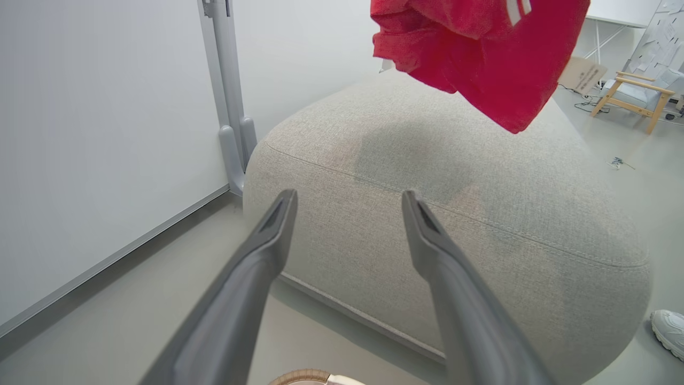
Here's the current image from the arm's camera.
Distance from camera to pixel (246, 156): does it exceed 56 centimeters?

yes

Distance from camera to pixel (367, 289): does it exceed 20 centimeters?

yes

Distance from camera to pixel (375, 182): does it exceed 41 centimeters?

no

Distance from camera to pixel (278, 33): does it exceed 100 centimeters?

no

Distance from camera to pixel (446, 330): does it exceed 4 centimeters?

yes

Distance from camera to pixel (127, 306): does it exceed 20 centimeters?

yes

